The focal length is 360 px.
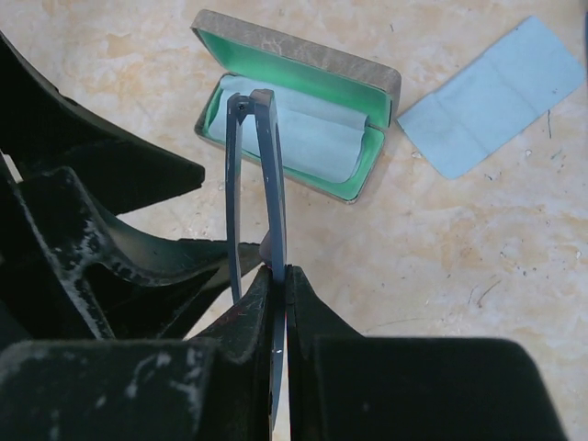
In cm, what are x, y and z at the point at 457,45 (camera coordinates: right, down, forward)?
(13.8, -15.1, 30.2)

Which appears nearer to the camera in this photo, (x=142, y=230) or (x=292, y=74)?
(x=292, y=74)

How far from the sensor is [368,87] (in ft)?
0.753

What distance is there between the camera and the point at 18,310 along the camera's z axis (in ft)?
0.297

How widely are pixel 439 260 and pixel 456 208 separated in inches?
1.73

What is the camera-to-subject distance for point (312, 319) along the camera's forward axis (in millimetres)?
89

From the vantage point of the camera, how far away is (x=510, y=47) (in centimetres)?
29.0

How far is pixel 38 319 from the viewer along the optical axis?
0.094 metres

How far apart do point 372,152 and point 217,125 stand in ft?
0.464

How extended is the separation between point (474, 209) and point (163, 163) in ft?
0.765

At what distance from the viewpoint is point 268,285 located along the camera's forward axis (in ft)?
0.389

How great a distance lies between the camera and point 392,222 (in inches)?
11.56

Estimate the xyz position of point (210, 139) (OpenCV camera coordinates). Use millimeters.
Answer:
(-74, -75, 321)

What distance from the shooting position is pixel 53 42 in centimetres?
39.5

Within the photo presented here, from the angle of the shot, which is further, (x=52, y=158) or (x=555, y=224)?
(x=555, y=224)

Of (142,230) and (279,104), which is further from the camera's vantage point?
(142,230)

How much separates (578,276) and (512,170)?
91 mm

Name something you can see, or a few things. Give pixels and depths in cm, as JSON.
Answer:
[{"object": "grey sunglasses", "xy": [273, 157], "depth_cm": 10.3}]
